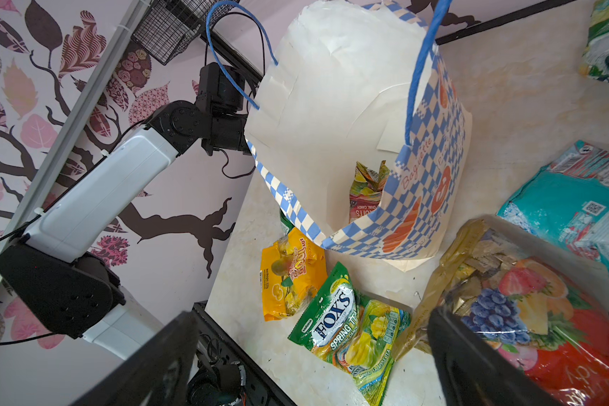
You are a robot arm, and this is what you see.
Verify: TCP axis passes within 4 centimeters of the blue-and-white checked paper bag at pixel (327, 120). Yes.
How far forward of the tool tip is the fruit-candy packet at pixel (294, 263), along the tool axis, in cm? About 29.4 centimeters.
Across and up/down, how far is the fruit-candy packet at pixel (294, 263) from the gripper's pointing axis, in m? Left 0.040 meters, down 0.244 meters.
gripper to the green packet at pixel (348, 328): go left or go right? Right.
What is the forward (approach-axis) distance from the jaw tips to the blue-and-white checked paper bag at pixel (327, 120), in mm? About 404 millimeters.
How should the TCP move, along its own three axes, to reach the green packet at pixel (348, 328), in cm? Right 5.5 centimeters, down 27.1 centimeters, forward 18.6 centimeters.
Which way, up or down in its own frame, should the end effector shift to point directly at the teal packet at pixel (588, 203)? Down.
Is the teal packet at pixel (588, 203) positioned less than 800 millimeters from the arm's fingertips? Yes.
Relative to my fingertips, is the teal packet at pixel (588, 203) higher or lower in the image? Higher.
